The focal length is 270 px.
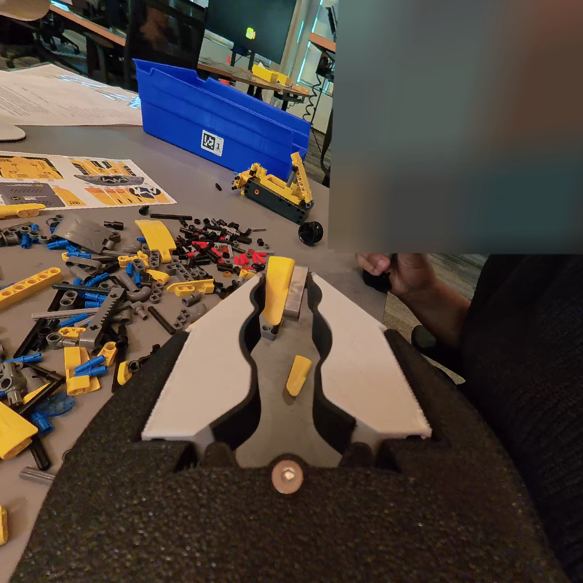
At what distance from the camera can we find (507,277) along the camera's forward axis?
0.28 m

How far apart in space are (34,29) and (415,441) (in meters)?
4.47

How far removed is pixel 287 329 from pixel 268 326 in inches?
0.94

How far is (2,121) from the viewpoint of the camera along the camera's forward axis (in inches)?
13.89

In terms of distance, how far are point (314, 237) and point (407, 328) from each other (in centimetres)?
147.2

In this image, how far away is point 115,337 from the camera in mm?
181

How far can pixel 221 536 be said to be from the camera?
0.139 feet

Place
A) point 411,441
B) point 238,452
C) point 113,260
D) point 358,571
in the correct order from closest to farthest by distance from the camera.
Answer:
point 358,571
point 411,441
point 238,452
point 113,260

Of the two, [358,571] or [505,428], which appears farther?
[505,428]

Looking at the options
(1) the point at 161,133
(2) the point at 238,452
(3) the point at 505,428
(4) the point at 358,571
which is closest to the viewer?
(4) the point at 358,571

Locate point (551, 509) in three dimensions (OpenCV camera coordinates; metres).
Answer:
(0.149, 0.125, 0.152)

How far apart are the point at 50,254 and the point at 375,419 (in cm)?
27.5

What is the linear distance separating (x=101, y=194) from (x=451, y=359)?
19.62 inches

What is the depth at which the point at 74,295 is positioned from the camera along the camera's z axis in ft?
0.64

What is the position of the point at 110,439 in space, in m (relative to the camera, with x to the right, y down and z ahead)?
(-0.041, 0.034, 0.060)

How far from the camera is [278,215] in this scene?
44.4 cm

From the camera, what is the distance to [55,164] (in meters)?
0.33

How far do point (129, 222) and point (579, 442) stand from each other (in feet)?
1.29

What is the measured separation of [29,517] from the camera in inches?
4.35

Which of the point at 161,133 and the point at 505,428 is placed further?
the point at 161,133

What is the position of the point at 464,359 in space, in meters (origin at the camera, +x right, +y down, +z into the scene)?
(0.170, 0.067, 0.266)

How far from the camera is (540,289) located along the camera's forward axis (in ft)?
0.72

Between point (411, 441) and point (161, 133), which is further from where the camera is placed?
point (161, 133)
